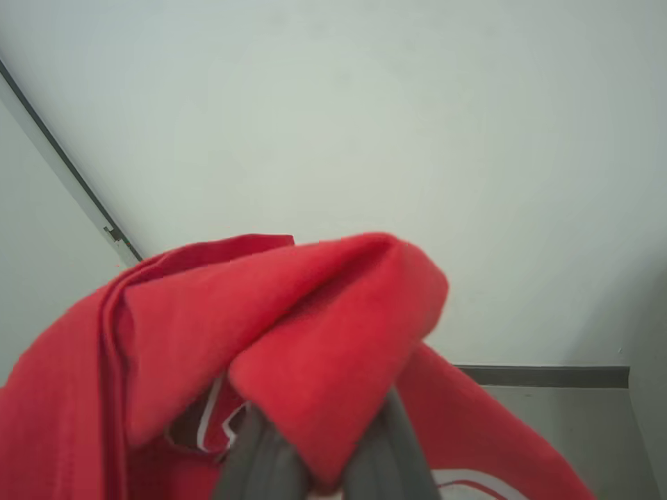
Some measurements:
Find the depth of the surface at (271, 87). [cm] 49.4 centimeters or so.
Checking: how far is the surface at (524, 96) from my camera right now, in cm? 37.0 centimeters.
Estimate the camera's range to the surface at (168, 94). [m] 0.551 meters.
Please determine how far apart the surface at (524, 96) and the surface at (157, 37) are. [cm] That's roughly 49.1 centimeters.
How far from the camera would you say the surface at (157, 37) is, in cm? Around 49.7 centimeters.
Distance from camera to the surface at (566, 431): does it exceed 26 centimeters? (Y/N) Y.
